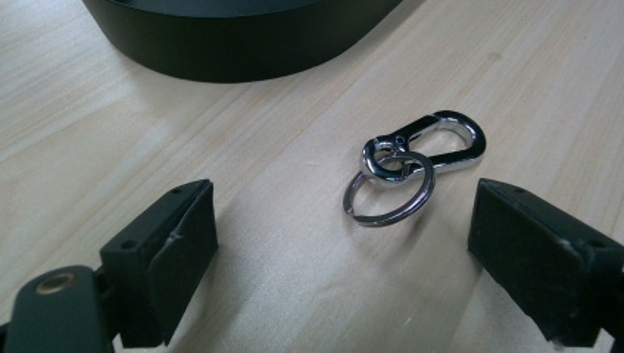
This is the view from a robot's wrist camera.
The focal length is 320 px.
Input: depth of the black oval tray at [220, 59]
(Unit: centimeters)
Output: 12.3
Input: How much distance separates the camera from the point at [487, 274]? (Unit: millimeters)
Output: 97
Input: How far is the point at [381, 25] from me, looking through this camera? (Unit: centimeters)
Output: 15.3
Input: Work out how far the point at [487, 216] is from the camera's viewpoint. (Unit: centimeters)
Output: 8.1
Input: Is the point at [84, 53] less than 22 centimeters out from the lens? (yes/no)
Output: yes
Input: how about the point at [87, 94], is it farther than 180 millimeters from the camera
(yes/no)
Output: no
